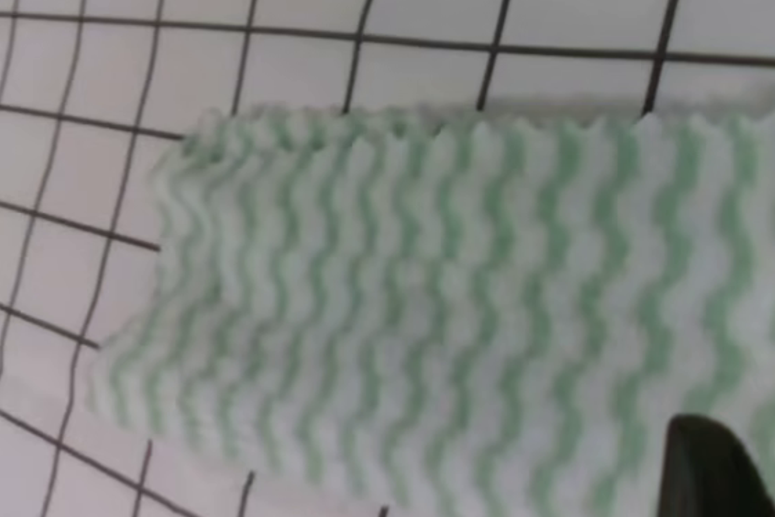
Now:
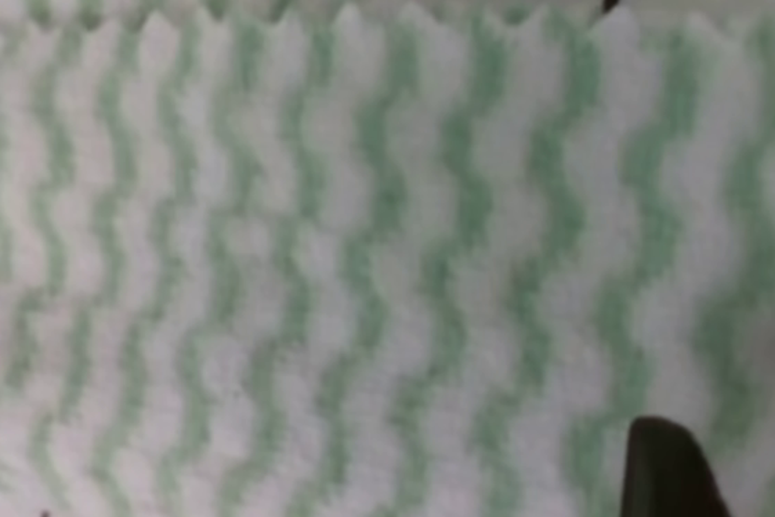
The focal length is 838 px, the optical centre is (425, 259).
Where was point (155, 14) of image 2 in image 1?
[359, 138]
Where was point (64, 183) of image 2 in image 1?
[291, 248]
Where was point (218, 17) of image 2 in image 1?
[399, 137]
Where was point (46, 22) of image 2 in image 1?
[289, 147]
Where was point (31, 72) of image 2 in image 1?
[276, 179]
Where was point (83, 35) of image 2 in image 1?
[312, 154]
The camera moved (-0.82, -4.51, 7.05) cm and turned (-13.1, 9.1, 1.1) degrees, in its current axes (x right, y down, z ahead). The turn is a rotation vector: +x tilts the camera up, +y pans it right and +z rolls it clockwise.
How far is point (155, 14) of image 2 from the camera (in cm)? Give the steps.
Match in image 1: (359, 138)
Lens distortion: small
With the camera's turn undone = (359, 138) rotated by (13.1, -9.1, -1.1) degrees = (208, -72)
Disparity in y = -72 - 14 = -86 px
Pixels from centre = -72 - 259 = -331 px
Depth = (focal length * move down - pixels from centre * move ahead) / disparity = (838 * (-4.51) - (-331) * 7.05) / (-86) = (-3779.38 - (-2333.55)) / (-86) = -1445.83 / (-86) = 16.8 cm
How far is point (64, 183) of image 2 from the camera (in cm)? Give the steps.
Match in image 1: (291, 248)
Lens distortion: small
With the camera's turn undone = (291, 248) rotated by (13.1, -9.1, -1.1) degrees = (141, 52)
Disparity in y = 52 - 183 = -131 px
Pixels from centre = 52 - 259 = -207 px
Depth = (focal length * move down - pixels from centre * move ahead) / disparity = (838 * (-4.51) - (-207) * 7.05) / (-131) = (-3779.38 - (-1459.35)) / (-131) = -2320.03 / (-131) = 17.7 cm
